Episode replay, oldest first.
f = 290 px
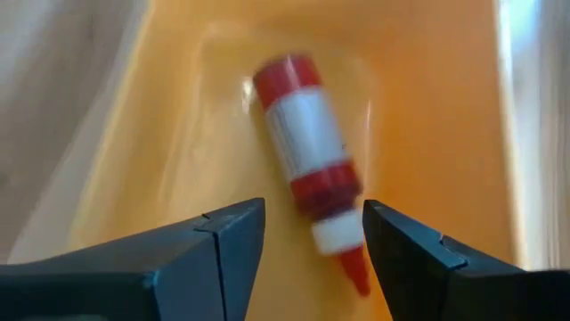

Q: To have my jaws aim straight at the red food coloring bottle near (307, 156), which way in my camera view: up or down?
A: Up.
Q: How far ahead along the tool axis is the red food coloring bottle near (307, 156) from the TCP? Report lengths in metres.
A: ~0.03 m.
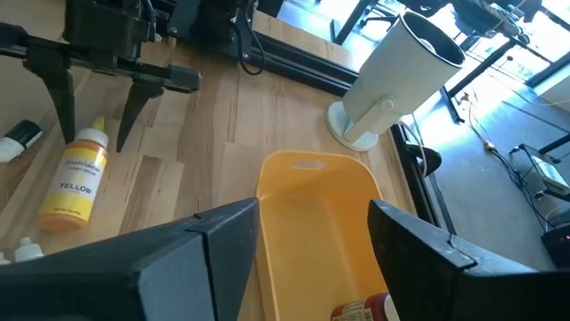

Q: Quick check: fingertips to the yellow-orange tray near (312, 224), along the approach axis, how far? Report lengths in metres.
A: ~0.22 m.
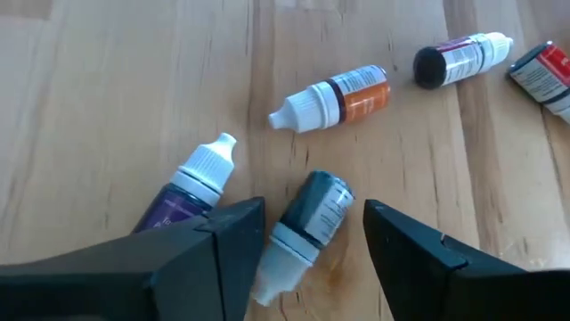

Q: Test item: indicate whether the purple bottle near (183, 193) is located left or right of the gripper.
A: Left.
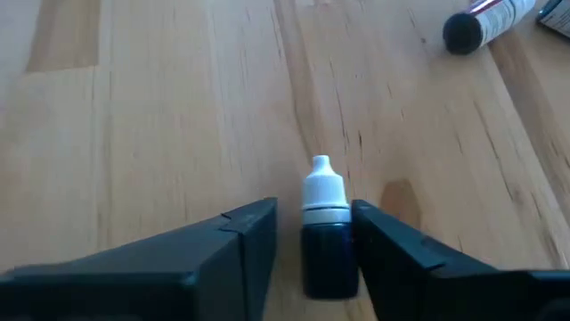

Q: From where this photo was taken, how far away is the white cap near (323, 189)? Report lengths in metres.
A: ~0.09 m.
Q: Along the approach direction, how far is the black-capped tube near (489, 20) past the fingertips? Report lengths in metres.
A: ~0.04 m.
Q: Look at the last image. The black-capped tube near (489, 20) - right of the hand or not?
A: Yes.
